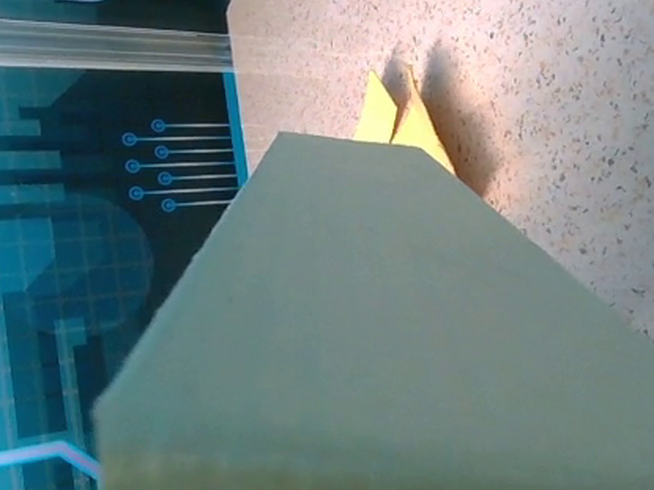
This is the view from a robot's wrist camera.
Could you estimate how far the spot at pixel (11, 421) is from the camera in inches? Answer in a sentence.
I'd estimate 28.8 inches.
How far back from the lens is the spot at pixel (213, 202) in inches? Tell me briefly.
34.3 inches.
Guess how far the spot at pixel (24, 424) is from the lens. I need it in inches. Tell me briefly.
Around 29.0 inches.
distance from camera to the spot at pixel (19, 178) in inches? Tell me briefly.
Maybe 31.3 inches.
